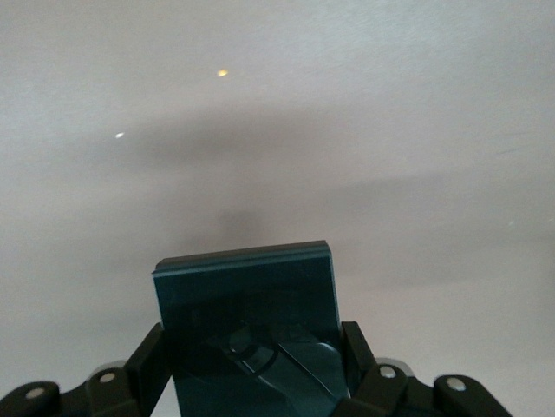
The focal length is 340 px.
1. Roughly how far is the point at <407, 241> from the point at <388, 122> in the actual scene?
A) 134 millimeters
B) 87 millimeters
B
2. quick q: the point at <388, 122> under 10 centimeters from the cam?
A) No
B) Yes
A
